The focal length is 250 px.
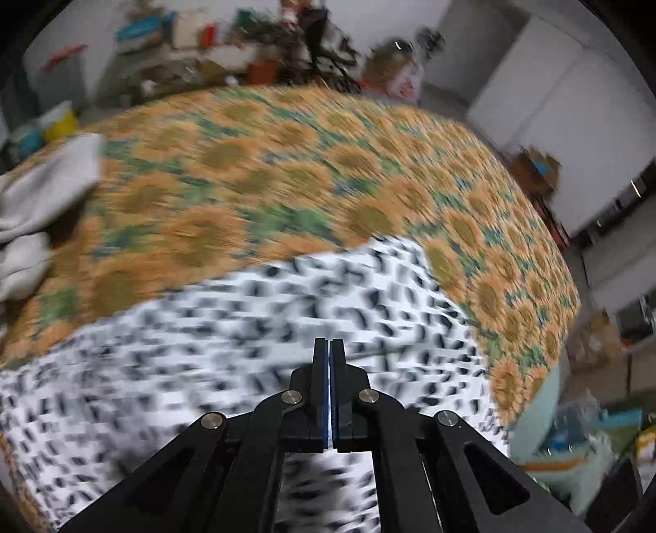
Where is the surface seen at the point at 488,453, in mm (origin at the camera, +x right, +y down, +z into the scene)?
(44, 48, 45)

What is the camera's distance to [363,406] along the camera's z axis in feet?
0.235

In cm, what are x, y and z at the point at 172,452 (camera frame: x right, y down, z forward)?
(-4.1, 4.7, 4.6)

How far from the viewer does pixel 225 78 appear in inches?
52.25

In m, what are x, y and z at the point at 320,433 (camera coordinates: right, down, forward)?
(-0.002, 0.046, 0.064)

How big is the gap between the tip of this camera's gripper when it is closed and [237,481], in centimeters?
9.3

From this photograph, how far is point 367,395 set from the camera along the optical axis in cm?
7.6

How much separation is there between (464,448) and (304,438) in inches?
1.84

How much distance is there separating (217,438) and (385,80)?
2.830m

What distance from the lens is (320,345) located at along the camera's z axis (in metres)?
0.112

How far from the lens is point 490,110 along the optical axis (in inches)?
94.60

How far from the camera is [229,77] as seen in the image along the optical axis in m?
1.331

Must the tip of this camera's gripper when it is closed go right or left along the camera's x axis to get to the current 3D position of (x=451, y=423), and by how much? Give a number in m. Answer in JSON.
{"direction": "right", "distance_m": 0.038}

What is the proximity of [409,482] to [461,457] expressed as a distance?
17 mm

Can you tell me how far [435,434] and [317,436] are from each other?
35 millimetres

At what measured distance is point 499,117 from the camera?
233.5cm

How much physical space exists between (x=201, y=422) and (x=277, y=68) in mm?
2119

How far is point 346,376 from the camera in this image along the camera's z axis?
90 mm

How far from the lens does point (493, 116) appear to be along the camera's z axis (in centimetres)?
241.3

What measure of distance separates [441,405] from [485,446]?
0.136 metres

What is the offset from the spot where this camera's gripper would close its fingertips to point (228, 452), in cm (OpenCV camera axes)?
(-2.8, 1.6, -7.4)
